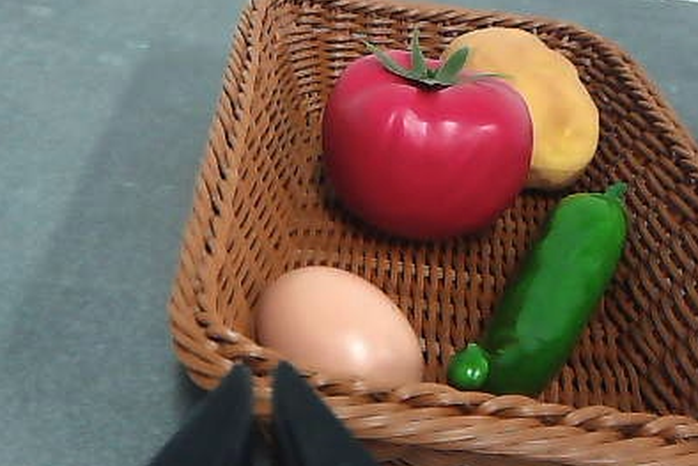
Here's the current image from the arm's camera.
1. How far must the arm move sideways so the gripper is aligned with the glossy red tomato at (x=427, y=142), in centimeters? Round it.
right by 6 centimeters
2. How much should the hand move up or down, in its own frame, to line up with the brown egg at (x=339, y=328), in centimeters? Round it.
down by 5 centimeters
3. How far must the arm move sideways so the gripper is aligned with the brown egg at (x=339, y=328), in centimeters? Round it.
right by 2 centimeters
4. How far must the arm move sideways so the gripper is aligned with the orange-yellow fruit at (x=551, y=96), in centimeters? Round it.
right by 13 centimeters
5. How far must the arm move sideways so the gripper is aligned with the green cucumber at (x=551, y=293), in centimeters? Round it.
right by 10 centimeters
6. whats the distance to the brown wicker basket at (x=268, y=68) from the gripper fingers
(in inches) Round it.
about 11 inches
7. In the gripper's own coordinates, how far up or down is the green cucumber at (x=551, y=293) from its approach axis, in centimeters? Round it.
down by 6 centimeters
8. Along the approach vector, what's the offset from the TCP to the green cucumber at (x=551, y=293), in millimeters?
about 148 millimeters
